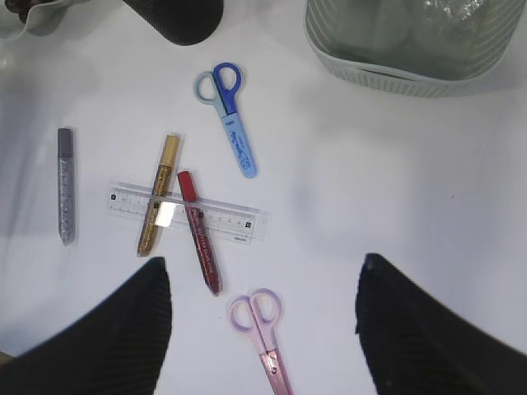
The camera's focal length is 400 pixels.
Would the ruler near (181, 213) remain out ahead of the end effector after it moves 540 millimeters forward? Nope
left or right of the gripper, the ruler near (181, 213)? left
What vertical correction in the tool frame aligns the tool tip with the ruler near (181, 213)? 130 millimeters down
